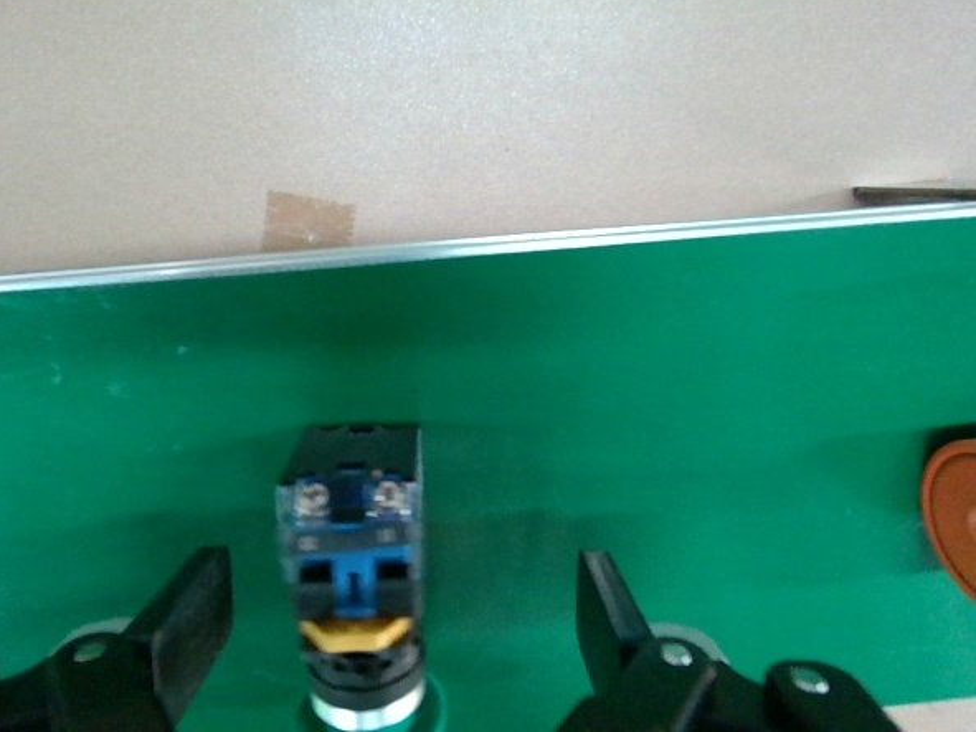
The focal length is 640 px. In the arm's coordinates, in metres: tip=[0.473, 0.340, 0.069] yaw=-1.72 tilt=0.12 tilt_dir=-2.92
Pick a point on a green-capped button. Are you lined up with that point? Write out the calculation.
Green-capped button: pixel (350, 575)
Where the gripper would land: (409, 570)
Gap right in the image: about -0.011 m
Gap up in the image: about 0.017 m
Image right, in the arm's axes = (cos(yaw), sin(yaw)) = (cos(-1.72), sin(-1.72)) = (-0.149, -0.989)
Image up, in the arm's axes = (-sin(yaw), cos(yaw)) = (0.989, -0.149)
Move = gap right * image right + gap up * image up = -0.011 * (-0.149, -0.989) + 0.017 * (0.989, -0.149) = (0.018, 0.008) m
Target = tip + move = (0.473, 0.340) + (0.018, 0.008) = (0.491, 0.348) m
Length of the move = sqrt(0.018^2 + 0.008^2) = 0.01970 m
Lined up (within 0.02 m)? 0.01970 < 0.02, so yes
